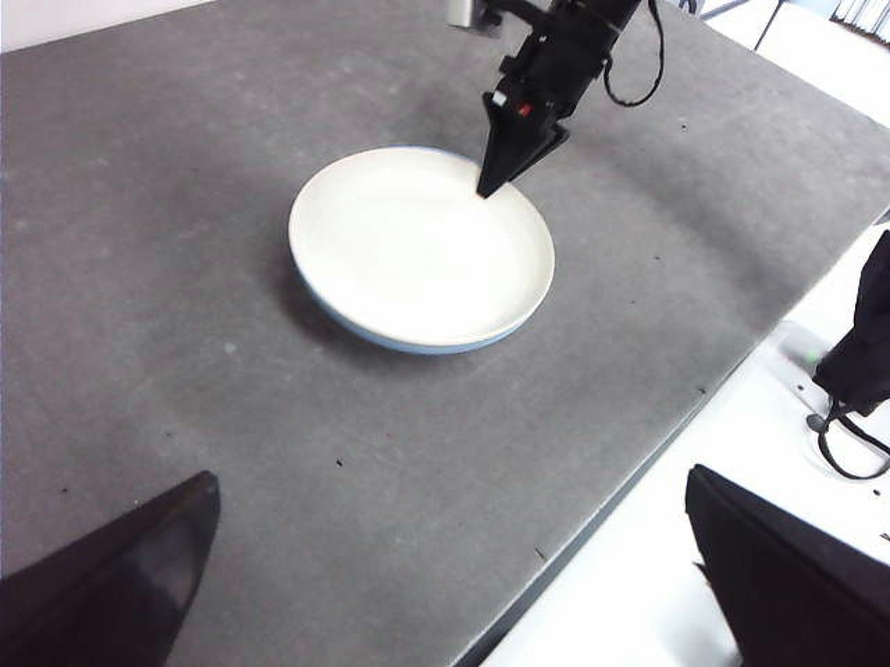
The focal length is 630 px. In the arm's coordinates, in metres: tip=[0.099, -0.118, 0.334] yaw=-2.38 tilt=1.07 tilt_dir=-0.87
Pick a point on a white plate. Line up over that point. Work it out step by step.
White plate: at (431, 267)
Where the gripper would land: below the picture
Error right in the picture ≈ 0.007 m
Error up in the picture ≈ 0.330 m
Picture right, in the arm's axes = (cos(yaw), sin(yaw)) = (cos(-2.38), sin(-2.38)) = (-0.724, -0.690)
Picture up, in the arm's axes = (-sin(yaw), cos(yaw)) = (0.690, -0.724)
Move = error right * picture right + error up * picture up = 0.007 * (-0.724, -0.690) + 0.330 * (0.690, -0.724) = (0.223, -0.244) m
Target = tip + move = (0.099, -0.118) + (0.223, -0.244) = (0.322, -0.362) m
Length of the move = sqrt(0.223^2 + (-0.244)^2) = 0.331 m
Lined up before moving (within 0.02 m)? 0.331 >= 0.02, so no
